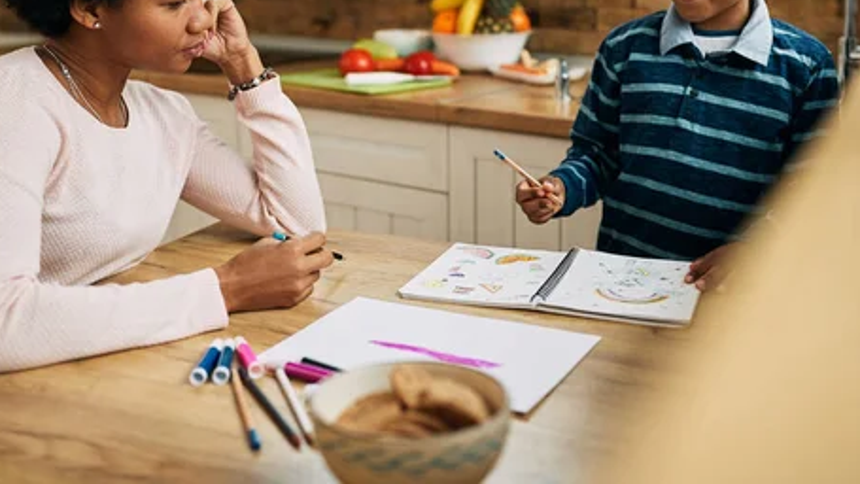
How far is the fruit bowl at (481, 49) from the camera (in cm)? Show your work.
Opposite edges: (434, 50), (524, 48)
Actual size across the view ~ 25.2 cm
Size in the image = sqrt((524 - 434)**2 + (50 - 48)**2) = 90 px
Focal length ~ 1060 px
Depth = focal length * actual size / size in the image = 1060 * 25.2 / 90 = 296.8 cm
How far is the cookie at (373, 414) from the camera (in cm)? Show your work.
Opposite edges: (337, 425), (396, 398)
Actual size across the view ~ 4.5 cm
Size in the image = sqrt((396 - 337)**2 + (425 - 398)**2) = 65 px
Depth = focal length * actual size / size in the image = 1060 * 4.5 / 65 = 73.4 cm
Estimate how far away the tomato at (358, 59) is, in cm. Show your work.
Opposite edges: (338, 63), (375, 62)
Actual size across the view ~ 10.1 cm
Size in the image = sqrt((375 - 338)**2 + (63 - 62)**2) = 37 px
Depth = focal length * actual size / size in the image = 1060 * 10.1 / 37 = 289.4 cm
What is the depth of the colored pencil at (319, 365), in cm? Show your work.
Opposite edges: (301, 358), (341, 371)
Actual size across the view ~ 4.2 cm
Size in the image = sqrt((341 - 301)**2 + (371 - 358)**2) = 42 px
Depth = focal length * actual size / size in the image = 1060 * 4.2 / 42 = 106.0 cm
